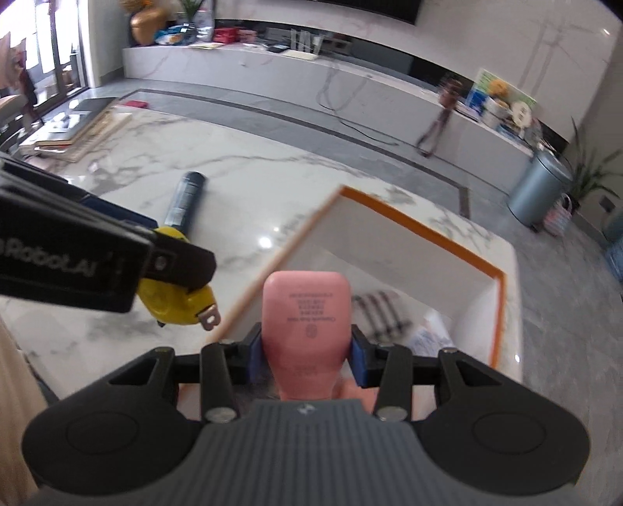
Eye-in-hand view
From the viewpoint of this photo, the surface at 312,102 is 154.0 cm away.
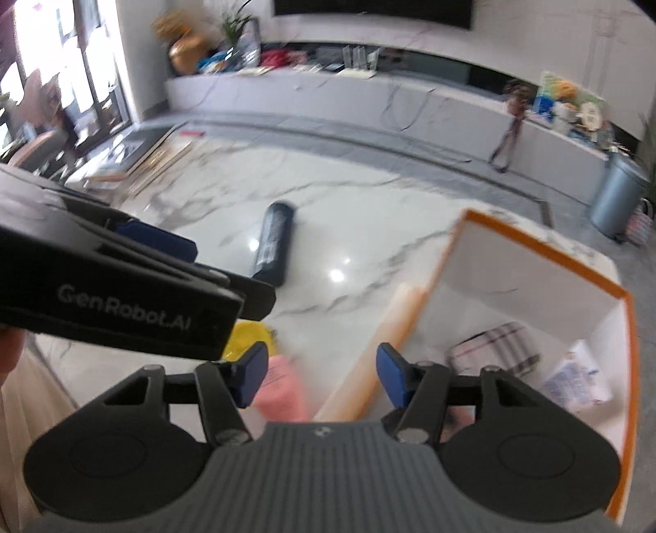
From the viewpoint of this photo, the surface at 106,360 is 28.5 cm away.
